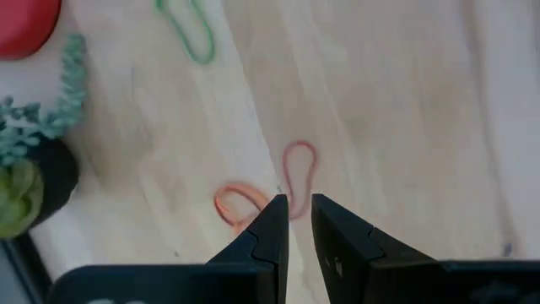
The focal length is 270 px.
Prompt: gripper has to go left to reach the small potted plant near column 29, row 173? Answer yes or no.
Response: Yes

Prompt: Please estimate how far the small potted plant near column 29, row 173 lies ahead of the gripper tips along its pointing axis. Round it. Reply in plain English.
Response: Projected onto the approach axis, the distance from the fingertips to the small potted plant near column 29, row 173 comes to 11 cm.

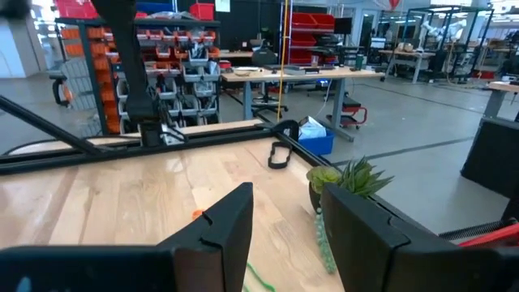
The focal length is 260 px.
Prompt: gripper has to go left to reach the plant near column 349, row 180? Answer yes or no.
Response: No

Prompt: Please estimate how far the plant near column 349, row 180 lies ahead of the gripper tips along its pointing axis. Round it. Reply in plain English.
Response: Projected onto the approach axis, the distance from the fingertips to the plant near column 349, row 180 comes to 28 cm.

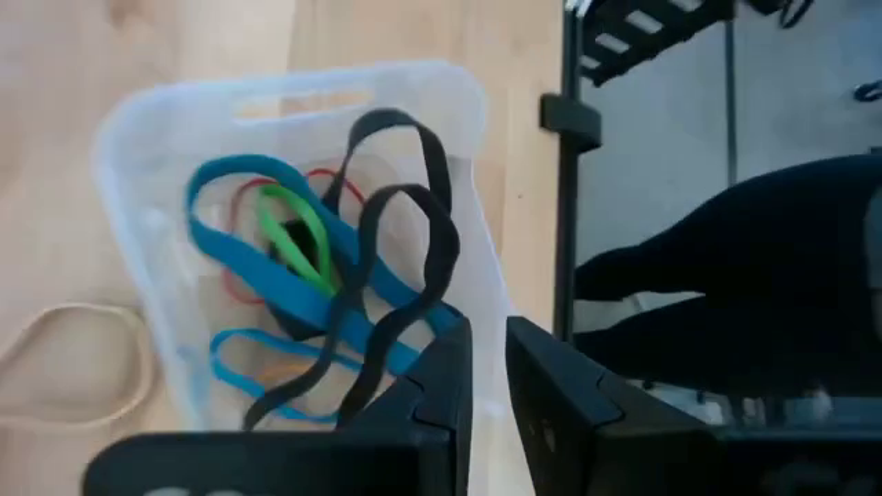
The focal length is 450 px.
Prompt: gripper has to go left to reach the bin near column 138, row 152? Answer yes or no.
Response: Yes

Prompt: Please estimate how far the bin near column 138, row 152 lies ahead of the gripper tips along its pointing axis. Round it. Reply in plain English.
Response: Projected onto the approach axis, the distance from the fingertips to the bin near column 138, row 152 comes to 10 cm.

